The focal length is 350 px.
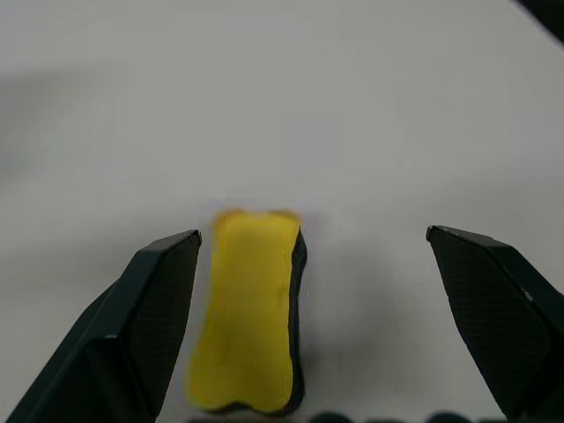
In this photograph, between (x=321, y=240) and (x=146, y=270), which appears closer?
(x=146, y=270)

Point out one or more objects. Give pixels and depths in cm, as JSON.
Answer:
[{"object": "yellow eraser", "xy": [251, 308], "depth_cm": 12.4}]

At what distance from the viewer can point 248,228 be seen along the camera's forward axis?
14.1 cm

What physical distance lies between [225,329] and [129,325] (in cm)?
6.5

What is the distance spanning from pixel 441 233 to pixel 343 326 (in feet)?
0.191

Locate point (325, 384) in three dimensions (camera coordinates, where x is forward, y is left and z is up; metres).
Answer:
(0.126, -0.018, -0.063)

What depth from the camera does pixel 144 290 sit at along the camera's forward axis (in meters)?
0.065

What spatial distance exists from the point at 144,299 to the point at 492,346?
73mm

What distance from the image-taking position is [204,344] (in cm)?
12.0

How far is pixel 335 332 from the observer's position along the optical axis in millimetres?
135

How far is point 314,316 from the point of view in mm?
139

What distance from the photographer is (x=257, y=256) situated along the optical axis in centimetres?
13.4

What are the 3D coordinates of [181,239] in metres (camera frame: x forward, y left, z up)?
(0.088, 0.024, -0.007)

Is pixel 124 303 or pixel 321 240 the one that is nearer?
pixel 124 303

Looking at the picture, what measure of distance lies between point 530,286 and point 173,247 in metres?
0.074

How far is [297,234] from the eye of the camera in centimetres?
14.1

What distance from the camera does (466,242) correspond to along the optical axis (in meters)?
0.083
